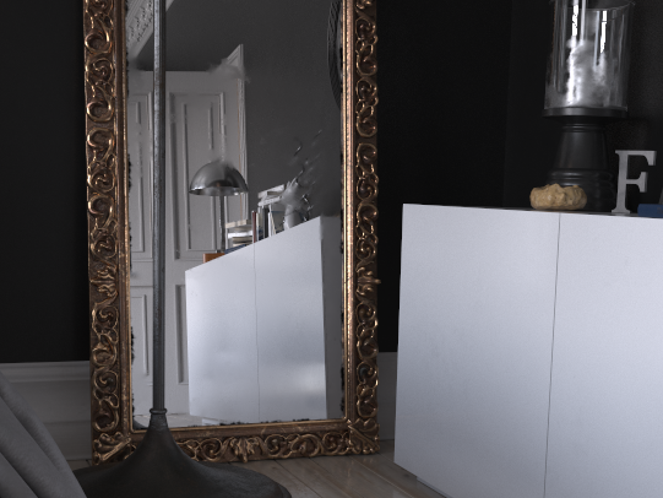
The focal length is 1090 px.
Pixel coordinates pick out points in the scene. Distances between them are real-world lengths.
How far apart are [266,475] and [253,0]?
1562 millimetres

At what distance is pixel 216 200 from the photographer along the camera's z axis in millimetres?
3649

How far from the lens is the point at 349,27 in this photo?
3809 millimetres

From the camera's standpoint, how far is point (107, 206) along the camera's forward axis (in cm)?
352

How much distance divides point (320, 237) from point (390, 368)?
605 millimetres

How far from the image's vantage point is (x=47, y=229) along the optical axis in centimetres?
361

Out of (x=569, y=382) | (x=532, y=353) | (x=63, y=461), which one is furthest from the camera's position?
(x=532, y=353)

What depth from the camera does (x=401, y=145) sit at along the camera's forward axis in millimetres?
4017

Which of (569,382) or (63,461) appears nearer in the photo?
(63,461)

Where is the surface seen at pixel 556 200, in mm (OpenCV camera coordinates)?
(634, -136, 3047)

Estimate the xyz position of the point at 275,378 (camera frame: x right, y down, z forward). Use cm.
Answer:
(-19, 44, 370)

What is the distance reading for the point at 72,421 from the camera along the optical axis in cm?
364

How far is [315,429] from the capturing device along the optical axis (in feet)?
12.2

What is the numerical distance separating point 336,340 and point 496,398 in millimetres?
1020

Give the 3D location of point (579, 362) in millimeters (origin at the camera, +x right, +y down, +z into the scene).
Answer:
(577, 263, 2493)

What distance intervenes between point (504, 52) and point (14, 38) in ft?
5.72

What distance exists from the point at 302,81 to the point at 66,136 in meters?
0.79

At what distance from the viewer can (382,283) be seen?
4024 mm

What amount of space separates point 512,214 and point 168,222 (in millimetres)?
1273

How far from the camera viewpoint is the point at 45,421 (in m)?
3.61

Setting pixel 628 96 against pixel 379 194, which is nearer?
pixel 628 96

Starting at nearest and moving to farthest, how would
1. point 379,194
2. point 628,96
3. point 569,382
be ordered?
point 569,382 → point 628,96 → point 379,194
